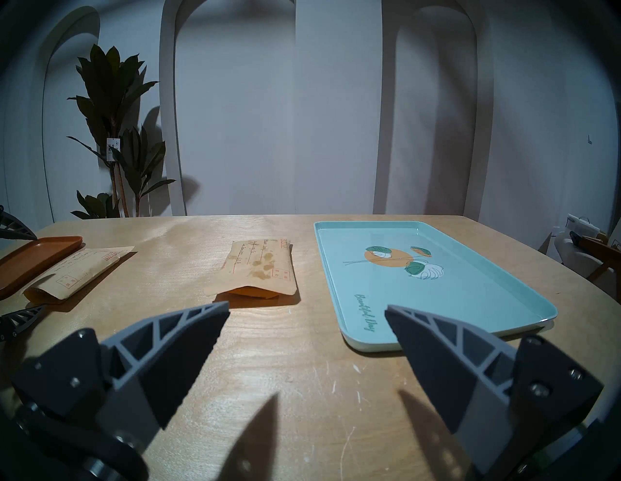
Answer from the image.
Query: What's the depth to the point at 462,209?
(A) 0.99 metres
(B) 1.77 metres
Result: B
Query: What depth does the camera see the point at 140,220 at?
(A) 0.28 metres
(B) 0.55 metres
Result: B
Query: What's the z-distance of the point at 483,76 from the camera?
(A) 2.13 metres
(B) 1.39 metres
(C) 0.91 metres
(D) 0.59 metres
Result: B
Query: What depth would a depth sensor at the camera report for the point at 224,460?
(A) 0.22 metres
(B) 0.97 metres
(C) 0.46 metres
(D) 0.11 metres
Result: D
